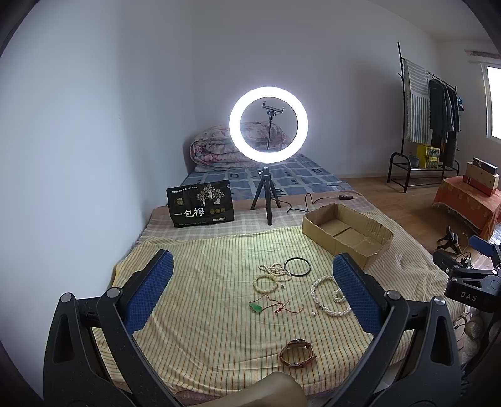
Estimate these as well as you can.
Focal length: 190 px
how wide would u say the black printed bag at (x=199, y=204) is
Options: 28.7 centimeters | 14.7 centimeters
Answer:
14.7 centimeters
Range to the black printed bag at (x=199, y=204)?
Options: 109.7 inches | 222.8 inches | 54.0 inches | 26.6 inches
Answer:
26.6 inches
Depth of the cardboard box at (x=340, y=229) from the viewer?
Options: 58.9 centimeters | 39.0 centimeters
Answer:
58.9 centimeters
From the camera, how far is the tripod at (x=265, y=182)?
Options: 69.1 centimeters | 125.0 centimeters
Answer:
69.1 centimeters
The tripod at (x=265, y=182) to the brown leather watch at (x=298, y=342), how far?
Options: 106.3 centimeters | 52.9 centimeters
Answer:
52.9 centimeters
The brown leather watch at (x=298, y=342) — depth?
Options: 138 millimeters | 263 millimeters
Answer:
263 millimeters
